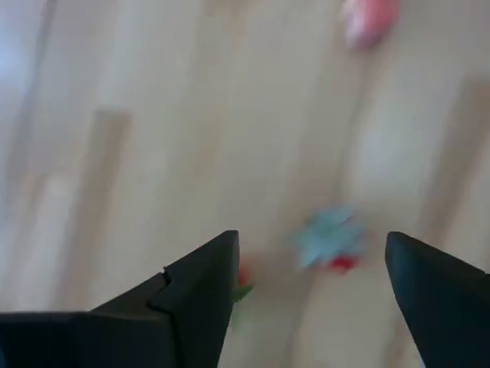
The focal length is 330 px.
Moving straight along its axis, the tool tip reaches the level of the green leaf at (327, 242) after 8.7 centimeters.
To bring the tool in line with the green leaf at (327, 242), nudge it right.
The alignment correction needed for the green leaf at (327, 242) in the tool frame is 1.7 centimeters right and 4.8 centimeters down.
